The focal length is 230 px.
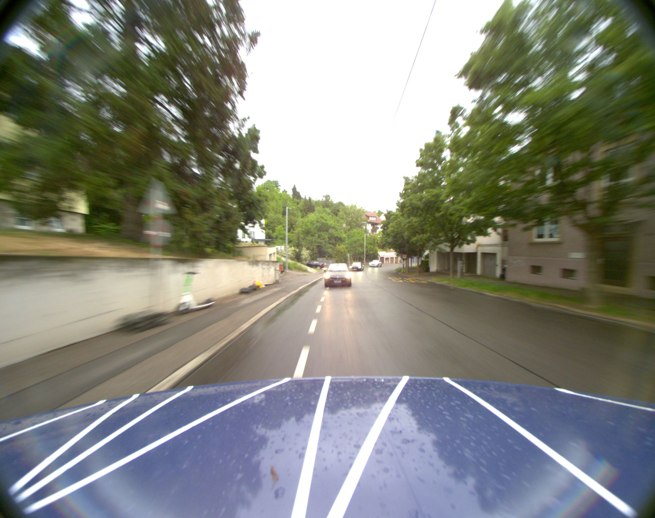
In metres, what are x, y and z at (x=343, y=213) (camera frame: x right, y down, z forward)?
(4.94, -16.37, 78.34)

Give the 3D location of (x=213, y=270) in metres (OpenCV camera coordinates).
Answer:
(-4.24, 0.32, 8.48)

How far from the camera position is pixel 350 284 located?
15.0 meters

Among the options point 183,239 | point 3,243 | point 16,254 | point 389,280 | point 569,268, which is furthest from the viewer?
point 389,280

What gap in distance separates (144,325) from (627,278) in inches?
661

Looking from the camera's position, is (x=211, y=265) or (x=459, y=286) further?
(x=459, y=286)

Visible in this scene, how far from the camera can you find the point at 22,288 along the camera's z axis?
3.29m

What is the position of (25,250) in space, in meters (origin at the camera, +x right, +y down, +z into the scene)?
(-6.74, -0.26, 5.11)

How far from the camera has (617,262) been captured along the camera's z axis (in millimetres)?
11478

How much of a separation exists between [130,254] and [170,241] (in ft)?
34.3

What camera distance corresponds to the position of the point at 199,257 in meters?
9.40

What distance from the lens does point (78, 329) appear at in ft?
13.1

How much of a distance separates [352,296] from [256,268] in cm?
558

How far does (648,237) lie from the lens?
8733 mm

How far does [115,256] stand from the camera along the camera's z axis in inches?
256

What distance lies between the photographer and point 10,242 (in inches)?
211

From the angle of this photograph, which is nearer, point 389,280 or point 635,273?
point 635,273

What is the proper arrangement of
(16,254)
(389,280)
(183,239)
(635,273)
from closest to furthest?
1. (16,254)
2. (183,239)
3. (635,273)
4. (389,280)

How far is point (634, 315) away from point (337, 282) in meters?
11.5

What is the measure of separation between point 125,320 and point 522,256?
19.2m

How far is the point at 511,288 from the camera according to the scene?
1156cm

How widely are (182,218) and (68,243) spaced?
3.25 meters

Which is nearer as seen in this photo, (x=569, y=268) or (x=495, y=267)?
(x=569, y=268)
